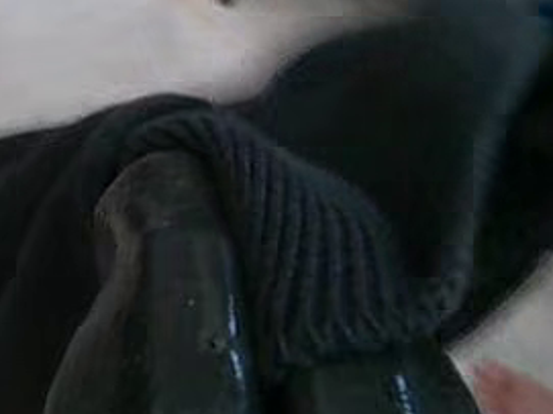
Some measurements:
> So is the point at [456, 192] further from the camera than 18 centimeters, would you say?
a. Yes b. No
b
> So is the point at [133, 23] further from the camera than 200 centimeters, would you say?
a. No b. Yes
a
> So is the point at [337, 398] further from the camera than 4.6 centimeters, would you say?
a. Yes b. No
a
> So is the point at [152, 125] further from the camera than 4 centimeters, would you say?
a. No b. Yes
b
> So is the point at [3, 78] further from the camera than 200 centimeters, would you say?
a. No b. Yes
a
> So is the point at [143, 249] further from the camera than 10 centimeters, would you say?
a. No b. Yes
a
